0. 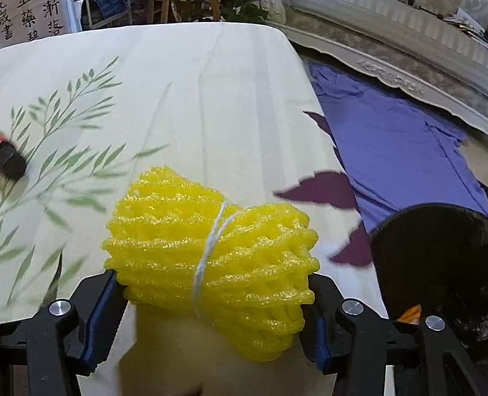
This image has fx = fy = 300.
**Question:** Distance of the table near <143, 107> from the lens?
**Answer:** 20.3 cm

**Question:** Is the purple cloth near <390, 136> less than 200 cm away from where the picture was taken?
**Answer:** yes

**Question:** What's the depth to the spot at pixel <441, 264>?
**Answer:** 28.8 cm

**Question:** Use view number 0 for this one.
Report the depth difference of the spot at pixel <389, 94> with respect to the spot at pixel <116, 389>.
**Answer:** 132.7 cm

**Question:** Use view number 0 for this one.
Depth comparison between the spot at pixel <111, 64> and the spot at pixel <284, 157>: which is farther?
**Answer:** the spot at pixel <111, 64>

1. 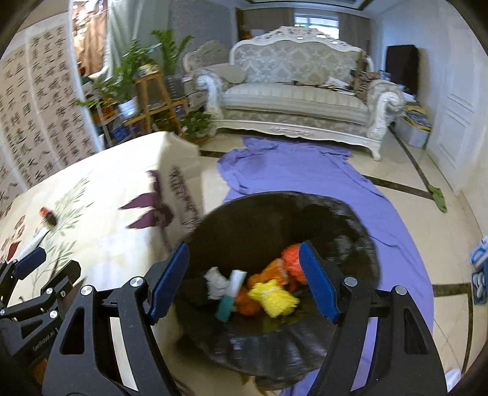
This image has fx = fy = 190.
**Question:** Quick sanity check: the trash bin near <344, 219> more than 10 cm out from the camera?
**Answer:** yes

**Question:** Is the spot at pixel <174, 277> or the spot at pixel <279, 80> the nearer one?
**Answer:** the spot at pixel <174, 277>

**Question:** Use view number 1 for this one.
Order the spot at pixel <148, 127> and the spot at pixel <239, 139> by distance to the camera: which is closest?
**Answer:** the spot at pixel <148, 127>

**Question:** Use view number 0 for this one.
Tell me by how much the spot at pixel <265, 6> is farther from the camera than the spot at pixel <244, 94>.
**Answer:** 121.6 cm

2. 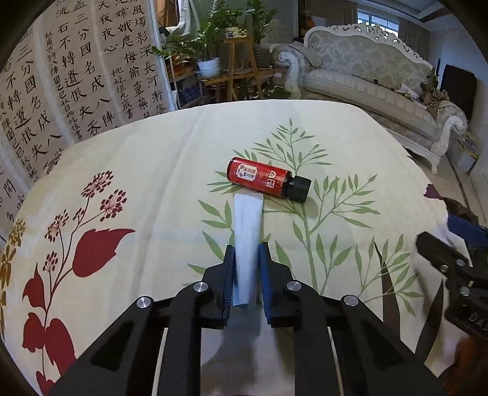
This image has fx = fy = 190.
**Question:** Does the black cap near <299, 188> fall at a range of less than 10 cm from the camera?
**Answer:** no

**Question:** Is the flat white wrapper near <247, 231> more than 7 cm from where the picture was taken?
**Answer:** yes

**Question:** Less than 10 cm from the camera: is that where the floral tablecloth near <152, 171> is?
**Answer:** no

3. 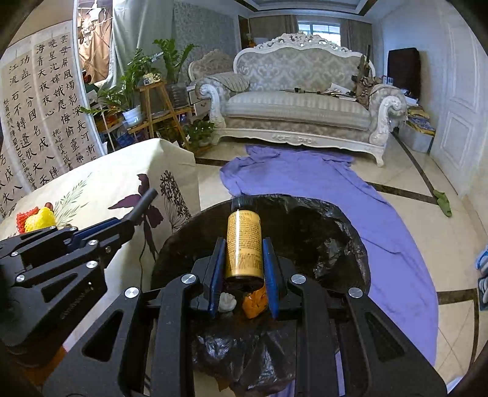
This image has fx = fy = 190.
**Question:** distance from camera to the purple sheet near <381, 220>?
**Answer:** 90.3 cm

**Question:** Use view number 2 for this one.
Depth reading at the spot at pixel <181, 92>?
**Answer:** 119.4 cm

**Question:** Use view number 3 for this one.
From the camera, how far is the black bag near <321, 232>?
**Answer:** 26.8 cm

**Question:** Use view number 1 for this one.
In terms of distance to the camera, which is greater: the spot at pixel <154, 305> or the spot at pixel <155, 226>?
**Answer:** the spot at pixel <155, 226>

